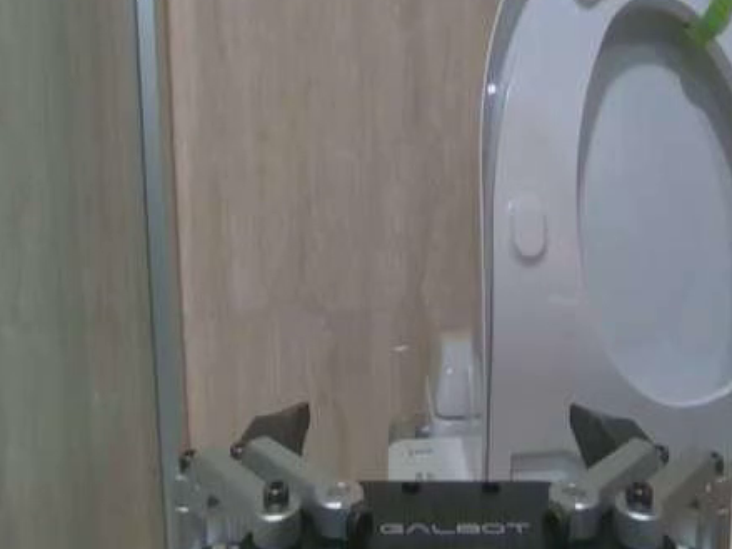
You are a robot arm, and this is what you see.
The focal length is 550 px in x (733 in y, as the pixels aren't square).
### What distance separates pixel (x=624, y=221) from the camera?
The camera is 54.7 centimeters from pixel (x=624, y=221).

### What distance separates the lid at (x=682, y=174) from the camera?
The camera is 54.6 centimeters from the lid at (x=682, y=174).

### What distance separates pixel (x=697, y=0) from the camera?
The camera is 50.9 centimeters from pixel (x=697, y=0).

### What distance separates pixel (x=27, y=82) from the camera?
The camera is 75.6 centimeters from pixel (x=27, y=82).

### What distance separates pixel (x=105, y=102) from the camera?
The camera is 76.8 centimeters from pixel (x=105, y=102).

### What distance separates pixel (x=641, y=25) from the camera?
The camera is 53.4 centimeters from pixel (x=641, y=25).

